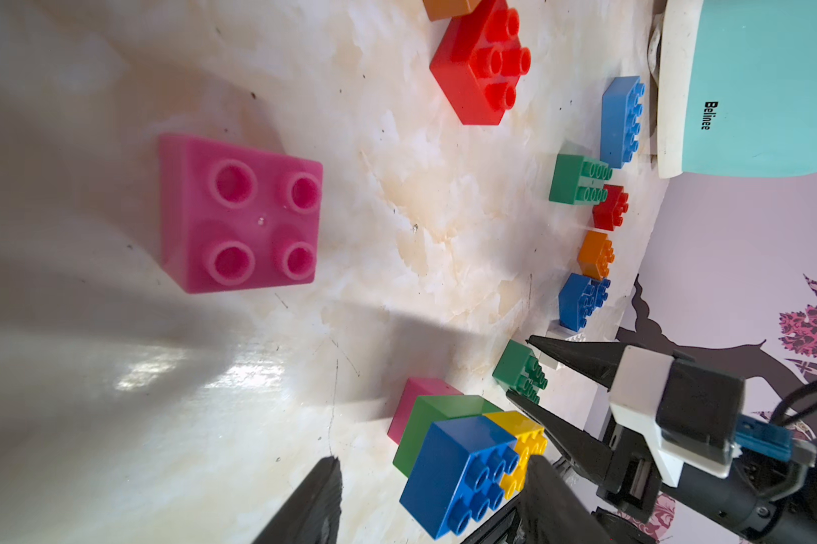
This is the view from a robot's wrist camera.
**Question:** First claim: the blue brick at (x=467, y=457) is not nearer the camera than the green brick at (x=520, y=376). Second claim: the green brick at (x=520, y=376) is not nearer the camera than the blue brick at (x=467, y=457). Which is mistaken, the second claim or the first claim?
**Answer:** The first claim.

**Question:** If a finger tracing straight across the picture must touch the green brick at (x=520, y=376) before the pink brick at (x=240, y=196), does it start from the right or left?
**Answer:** Right.

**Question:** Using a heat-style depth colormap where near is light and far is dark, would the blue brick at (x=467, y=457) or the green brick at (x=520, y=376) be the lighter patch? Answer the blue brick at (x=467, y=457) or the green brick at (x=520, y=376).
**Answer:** The blue brick.

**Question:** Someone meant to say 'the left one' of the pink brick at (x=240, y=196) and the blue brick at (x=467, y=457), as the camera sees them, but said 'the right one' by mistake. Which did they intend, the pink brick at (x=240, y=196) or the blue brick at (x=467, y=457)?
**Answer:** The pink brick.

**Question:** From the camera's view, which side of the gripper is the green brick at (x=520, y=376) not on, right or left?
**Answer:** Left.

